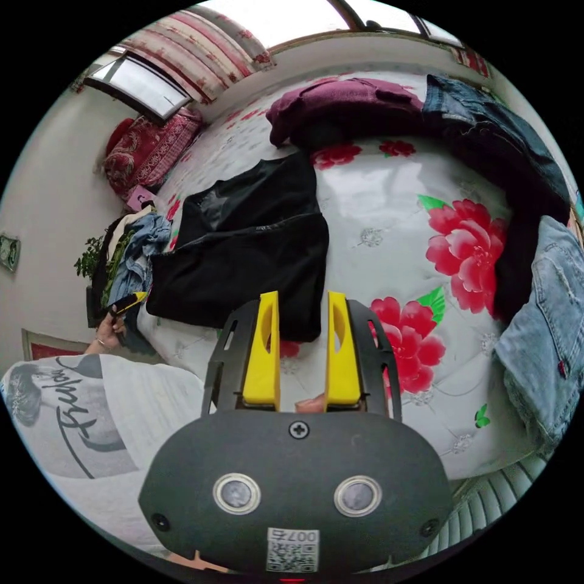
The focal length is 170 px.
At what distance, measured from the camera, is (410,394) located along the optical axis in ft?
0.472

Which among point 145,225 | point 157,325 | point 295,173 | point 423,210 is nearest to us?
point 423,210

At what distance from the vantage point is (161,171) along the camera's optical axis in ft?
2.872

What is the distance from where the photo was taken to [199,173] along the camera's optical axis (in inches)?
22.48

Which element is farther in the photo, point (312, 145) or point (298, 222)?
point (312, 145)

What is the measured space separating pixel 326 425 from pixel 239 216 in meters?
0.333

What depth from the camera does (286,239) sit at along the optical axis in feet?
0.763

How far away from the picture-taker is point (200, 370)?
28.3 cm

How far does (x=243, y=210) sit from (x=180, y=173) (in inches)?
38.84

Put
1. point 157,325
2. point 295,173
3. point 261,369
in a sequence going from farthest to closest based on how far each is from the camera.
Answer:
point 157,325, point 295,173, point 261,369

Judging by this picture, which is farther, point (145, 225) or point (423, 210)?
point (145, 225)

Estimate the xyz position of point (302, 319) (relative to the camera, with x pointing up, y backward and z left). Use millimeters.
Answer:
(-25, -198, -15)

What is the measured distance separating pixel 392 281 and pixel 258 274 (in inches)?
7.09

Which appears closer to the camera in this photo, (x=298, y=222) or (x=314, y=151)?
(x=298, y=222)

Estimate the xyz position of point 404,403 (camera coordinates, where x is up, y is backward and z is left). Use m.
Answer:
(-0.118, -0.144, -0.129)

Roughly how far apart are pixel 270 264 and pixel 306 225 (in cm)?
7.5

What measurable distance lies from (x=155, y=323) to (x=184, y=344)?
189mm

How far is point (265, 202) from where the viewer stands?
0.919 feet

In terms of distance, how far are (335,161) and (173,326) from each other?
50.2cm

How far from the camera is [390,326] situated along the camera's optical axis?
0.569 feet

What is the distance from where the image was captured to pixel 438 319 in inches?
5.87

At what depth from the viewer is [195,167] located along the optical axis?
63.8 cm

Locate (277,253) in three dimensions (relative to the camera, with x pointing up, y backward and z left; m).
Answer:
(0.062, -0.239, 0.017)
